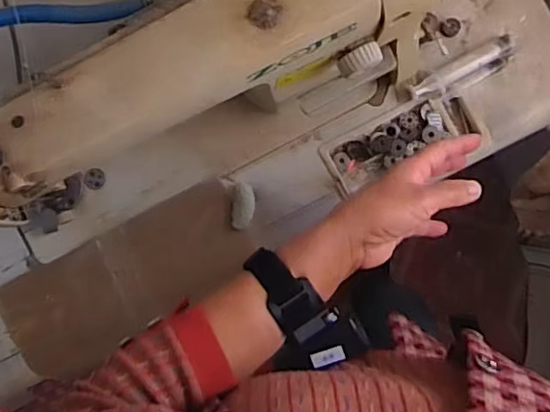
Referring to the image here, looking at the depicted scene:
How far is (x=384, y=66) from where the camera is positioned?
626mm

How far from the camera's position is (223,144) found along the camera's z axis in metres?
0.705

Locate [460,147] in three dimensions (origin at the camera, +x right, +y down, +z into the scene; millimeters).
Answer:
(154, -48, 489)

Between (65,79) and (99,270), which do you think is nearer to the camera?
(65,79)

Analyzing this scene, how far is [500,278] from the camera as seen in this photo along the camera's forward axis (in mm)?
1414

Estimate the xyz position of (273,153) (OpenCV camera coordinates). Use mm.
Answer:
(-3, -64, 702)

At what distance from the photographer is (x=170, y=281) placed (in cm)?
71.5

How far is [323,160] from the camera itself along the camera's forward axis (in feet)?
2.307

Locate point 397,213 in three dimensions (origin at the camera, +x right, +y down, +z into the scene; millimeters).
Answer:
(88, 5, 420)

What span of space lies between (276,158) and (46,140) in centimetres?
29.3

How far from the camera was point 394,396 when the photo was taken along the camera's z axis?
34.8cm

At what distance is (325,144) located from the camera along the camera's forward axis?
704mm

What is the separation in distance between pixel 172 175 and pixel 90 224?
0.120m

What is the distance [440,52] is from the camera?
0.694m

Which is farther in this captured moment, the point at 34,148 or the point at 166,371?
the point at 34,148

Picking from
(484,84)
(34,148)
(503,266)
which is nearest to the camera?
(34,148)

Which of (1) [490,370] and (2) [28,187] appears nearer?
(1) [490,370]

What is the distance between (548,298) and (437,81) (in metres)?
0.842

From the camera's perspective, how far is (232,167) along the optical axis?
0.709m

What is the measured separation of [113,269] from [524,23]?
22.62 inches

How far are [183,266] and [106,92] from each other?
0.282 meters

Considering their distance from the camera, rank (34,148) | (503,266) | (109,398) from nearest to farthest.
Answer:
(109,398) → (34,148) → (503,266)

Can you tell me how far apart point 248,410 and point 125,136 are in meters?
0.277
